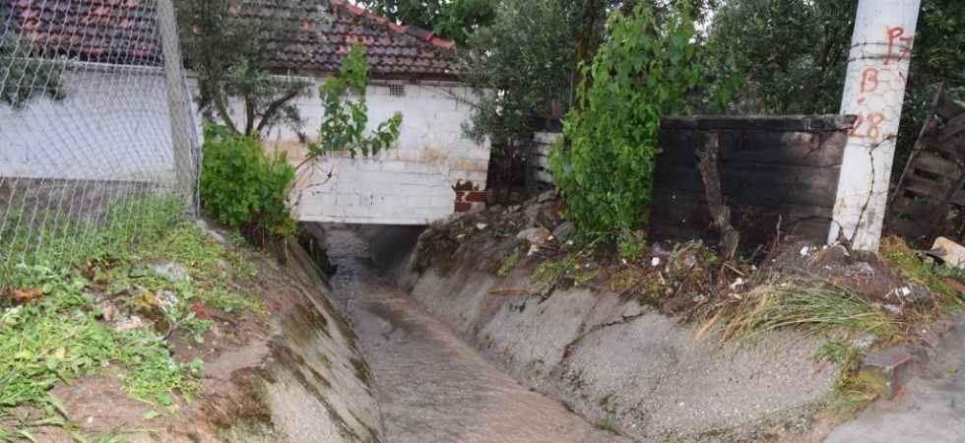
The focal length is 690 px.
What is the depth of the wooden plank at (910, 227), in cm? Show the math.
Edges: (887, 223), (929, 231)
Physical size ≈ 36.9 cm
Apparent size = √((929 - 887)² + (231 - 223)²) = 43 px
Distance from the camera = focal length × physical size / apparent size = 690 × 36.9 / 43 = 592.1 cm
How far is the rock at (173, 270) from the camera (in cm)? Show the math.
Edges: (154, 270), (188, 272)
Physical size ≈ 27.1 cm
Apparent size = √((188 - 154)² + (272 - 270)²) = 34 px
Distance from the camera = focal length × physical size / apparent size = 690 × 27.1 / 34 = 550.0 cm
